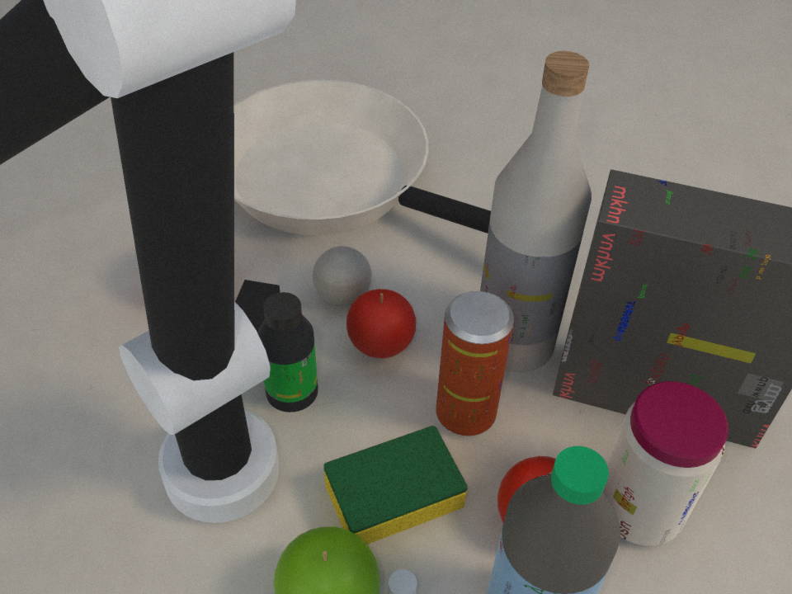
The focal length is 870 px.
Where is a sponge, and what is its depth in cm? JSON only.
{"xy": [395, 485], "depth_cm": 68.0}
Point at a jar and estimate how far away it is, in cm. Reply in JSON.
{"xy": [664, 460], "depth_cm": 59.9}
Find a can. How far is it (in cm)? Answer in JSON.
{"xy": [473, 361], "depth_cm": 66.9}
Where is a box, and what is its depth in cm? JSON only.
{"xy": [684, 302], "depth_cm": 65.3}
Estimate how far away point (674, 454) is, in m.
0.591
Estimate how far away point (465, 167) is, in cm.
99.2
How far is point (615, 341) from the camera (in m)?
0.705
